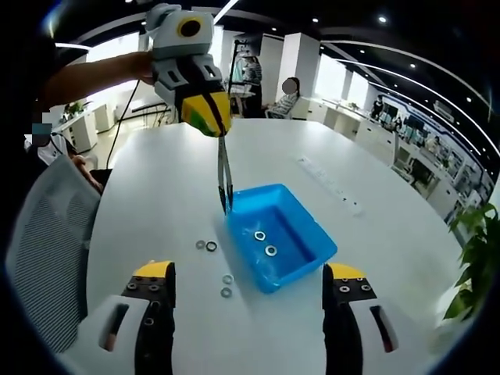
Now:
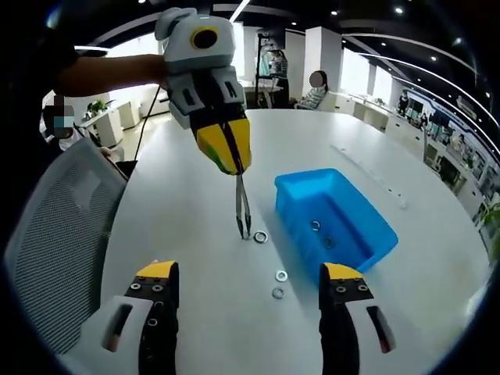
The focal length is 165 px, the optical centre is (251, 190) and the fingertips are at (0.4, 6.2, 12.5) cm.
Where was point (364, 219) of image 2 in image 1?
[306, 230]
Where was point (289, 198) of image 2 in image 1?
[236, 213]
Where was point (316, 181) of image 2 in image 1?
[263, 196]
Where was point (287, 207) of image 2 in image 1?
[234, 221]
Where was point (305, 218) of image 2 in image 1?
[250, 230]
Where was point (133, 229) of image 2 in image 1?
[110, 237]
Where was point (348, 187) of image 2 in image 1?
[293, 201]
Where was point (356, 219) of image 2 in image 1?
[300, 229]
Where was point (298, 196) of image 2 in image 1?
[245, 210]
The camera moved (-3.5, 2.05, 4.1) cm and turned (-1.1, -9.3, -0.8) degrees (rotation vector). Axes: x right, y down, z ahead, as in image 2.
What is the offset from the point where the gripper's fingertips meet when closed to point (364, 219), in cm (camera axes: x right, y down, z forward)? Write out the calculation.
Match in image 1: (306, 230)
Lens distortion: too large to triangulate
Estimated depth ≈ 20.3 cm
Right of the camera ≈ 17.0 cm
Down from the camera ≈ 4.2 cm
From the fingertips = (right, down, depth) - fingertips = (17.0, 4.2, 20.3) - (0.4, 6.2, 12.5) = (16.6, -2.0, 7.8) cm
Would the fingertips close on that exact spot? no
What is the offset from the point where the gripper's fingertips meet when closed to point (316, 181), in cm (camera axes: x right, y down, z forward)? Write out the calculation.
Match in image 1: (263, 196)
Lens distortion: too large to triangulate
Estimated depth ≈ 26.1 cm
Right of the camera ≈ 10.8 cm
Down from the camera ≈ -1.5 cm
From the fingertips = (right, down, depth) - fingertips = (10.8, -1.5, 26.1) - (0.4, 6.2, 12.5) = (10.4, -7.7, 13.6) cm
Would the fingertips close on that exact spot? no
